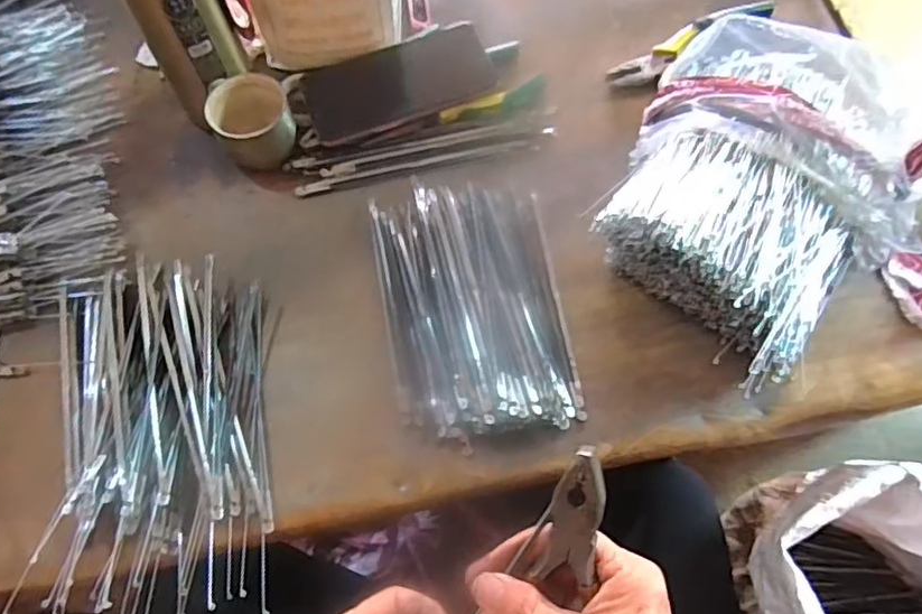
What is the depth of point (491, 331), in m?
0.44
